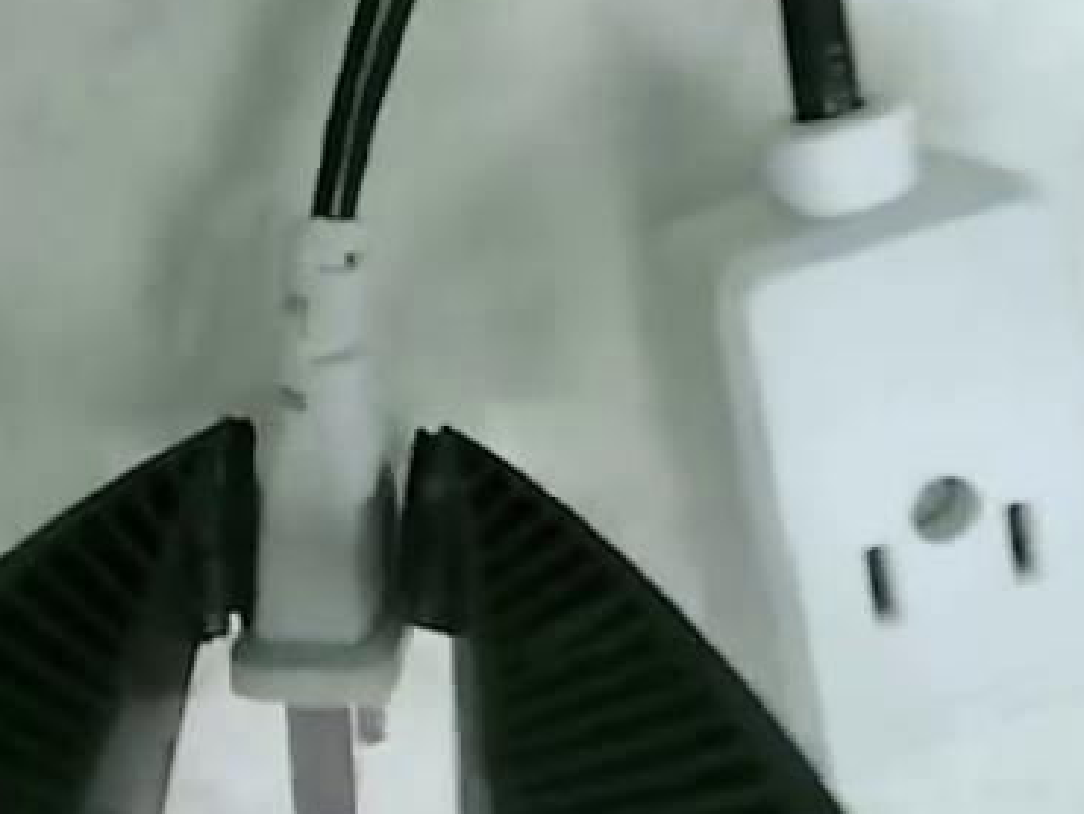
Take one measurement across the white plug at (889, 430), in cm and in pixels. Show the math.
Real size ≈ 5.4 cm
Edge pixels: (837, 117), (940, 738)
Size in pixels = √((940 − 837)² + (738 − 117)²) = 629 px
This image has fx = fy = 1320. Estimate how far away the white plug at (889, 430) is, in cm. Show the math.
Distance = focal length × real size / size in pixels = 1320 × 5.4 / 629 = 11.3 cm
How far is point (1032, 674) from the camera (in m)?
0.113
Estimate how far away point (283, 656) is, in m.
0.121
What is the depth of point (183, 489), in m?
0.117
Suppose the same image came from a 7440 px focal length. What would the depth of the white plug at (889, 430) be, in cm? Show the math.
Distance = focal length × real size / size in pixels = 7440 × 5.4 / 629 = 63.9 cm
